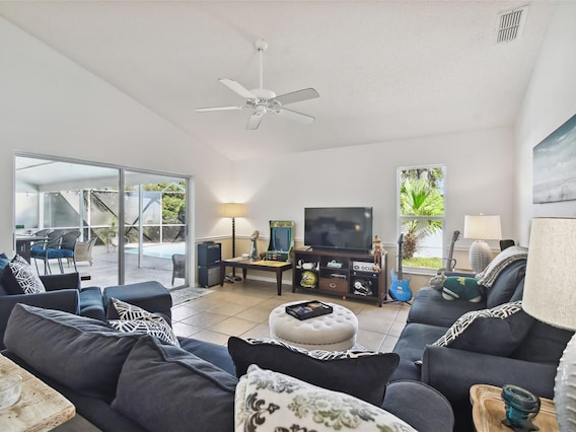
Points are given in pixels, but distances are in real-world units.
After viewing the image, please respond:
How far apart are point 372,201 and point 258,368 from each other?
162 inches

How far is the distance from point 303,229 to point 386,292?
1.72 metres

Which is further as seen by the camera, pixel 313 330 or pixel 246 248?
pixel 246 248

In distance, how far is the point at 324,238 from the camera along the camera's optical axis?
4.82m

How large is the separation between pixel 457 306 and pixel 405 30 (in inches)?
96.7

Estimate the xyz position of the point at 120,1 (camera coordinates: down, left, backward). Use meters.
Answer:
(-1.95, 1.53, -2.61)

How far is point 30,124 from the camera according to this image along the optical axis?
10.3 feet

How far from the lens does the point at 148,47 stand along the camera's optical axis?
3132 millimetres

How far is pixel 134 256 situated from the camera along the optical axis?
4365 millimetres

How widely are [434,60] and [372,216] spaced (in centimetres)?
229

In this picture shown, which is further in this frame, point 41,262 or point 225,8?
point 41,262

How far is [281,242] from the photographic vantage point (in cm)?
541

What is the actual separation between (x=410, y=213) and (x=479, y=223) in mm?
1127

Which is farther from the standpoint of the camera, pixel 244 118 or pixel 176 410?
pixel 244 118

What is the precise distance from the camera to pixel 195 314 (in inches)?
149

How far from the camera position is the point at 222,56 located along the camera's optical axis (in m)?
3.11

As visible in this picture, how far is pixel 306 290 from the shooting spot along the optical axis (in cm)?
479

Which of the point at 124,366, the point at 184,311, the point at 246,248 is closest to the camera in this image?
the point at 124,366

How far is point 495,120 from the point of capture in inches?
145

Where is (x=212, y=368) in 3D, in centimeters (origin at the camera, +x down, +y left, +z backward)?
(49, 24, -92)

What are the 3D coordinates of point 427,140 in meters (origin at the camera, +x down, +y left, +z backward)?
(-1.11, -2.04, -4.26)

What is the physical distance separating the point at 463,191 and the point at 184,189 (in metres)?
4.43

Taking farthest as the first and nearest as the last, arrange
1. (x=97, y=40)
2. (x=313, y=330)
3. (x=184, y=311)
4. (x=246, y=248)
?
(x=246, y=248) > (x=184, y=311) > (x=97, y=40) > (x=313, y=330)
